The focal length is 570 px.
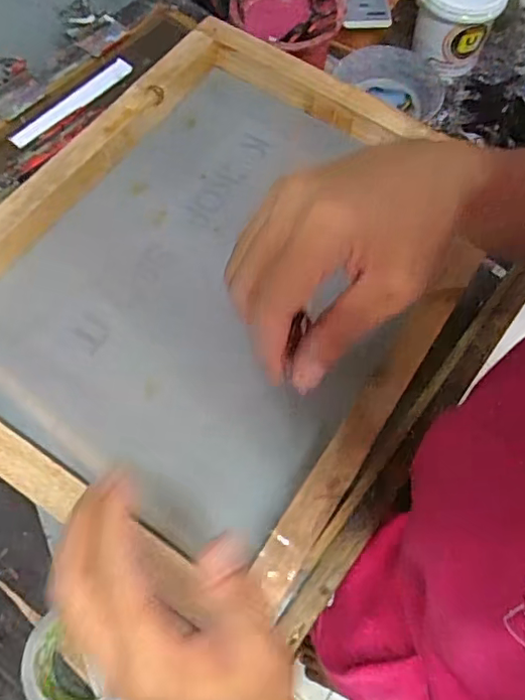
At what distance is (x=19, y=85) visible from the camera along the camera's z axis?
644 mm

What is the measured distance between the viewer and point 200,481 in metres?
0.484

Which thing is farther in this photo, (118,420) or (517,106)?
(517,106)

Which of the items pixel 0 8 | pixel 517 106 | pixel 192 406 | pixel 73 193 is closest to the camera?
pixel 192 406

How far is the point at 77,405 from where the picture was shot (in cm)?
50.3

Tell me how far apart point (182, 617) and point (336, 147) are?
1.592 ft

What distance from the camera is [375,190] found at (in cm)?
23.7

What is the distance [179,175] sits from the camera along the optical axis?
0.599m

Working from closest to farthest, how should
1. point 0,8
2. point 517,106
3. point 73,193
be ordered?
1. point 73,193
2. point 0,8
3. point 517,106

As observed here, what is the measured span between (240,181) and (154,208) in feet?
0.312

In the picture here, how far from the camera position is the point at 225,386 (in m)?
0.499

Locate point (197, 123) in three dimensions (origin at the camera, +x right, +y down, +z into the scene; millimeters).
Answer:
(-73, -253, 619)

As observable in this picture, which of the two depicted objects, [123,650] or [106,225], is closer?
[123,650]

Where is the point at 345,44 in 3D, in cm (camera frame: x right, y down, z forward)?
(12.3, -45.5, 80.7)

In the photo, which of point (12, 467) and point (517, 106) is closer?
point (12, 467)

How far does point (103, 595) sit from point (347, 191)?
203 mm

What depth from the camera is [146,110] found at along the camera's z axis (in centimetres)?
59.4

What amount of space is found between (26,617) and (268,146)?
21.25 inches

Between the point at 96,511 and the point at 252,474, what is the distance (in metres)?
0.221

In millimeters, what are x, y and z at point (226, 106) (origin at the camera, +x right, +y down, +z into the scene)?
(-40, -272, 616)

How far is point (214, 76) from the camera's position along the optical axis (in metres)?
0.619

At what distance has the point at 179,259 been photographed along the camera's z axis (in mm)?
560

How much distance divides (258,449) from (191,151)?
1.098ft
